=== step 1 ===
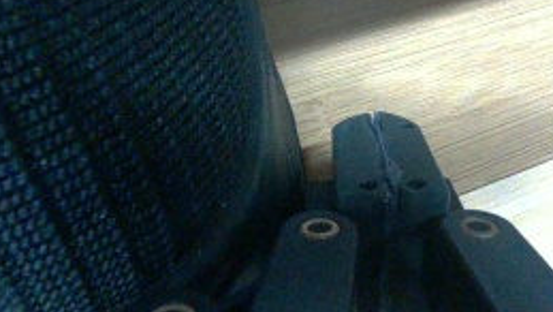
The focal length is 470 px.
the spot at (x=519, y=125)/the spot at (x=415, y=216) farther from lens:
the spot at (x=519, y=125)
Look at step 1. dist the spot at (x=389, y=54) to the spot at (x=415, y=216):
8 cm
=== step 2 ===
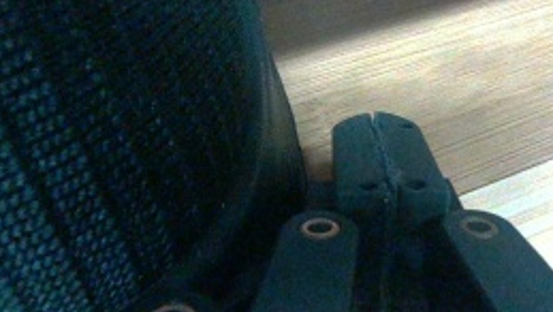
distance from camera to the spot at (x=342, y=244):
6 cm
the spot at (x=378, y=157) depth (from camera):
8 cm
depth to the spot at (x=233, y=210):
7 cm
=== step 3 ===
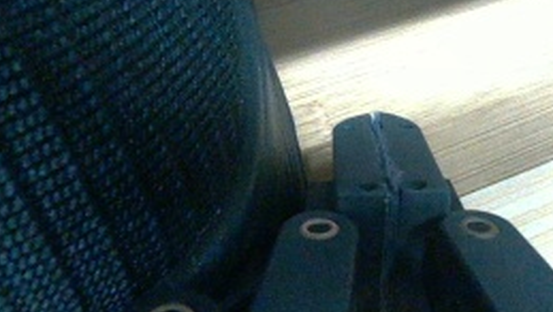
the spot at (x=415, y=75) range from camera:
13 cm
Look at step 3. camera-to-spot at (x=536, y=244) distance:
10 cm
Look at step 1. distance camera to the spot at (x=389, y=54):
14 cm
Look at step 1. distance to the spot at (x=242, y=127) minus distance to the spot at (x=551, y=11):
-6 cm
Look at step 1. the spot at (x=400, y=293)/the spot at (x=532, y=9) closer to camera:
the spot at (x=400, y=293)
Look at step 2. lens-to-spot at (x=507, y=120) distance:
12 cm
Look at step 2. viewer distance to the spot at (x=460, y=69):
13 cm
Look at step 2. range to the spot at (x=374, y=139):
9 cm
